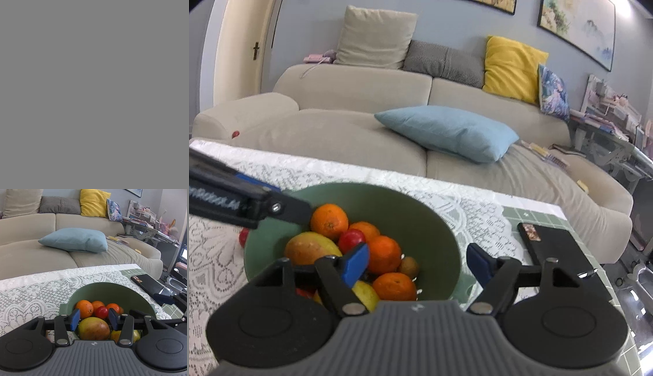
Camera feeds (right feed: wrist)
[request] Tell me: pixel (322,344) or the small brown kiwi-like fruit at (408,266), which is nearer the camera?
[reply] I'd say pixel (322,344).
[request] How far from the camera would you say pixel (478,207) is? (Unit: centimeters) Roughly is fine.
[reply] It's about 44 centimeters away.
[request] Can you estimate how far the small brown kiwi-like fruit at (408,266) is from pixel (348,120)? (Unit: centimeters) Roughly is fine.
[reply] roughly 74 centimeters
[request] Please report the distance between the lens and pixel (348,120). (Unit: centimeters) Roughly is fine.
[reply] 80 centimeters or so.
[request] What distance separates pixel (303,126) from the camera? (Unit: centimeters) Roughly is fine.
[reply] 68 centimeters.
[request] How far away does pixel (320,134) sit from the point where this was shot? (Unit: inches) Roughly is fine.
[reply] Estimated at 25 inches.
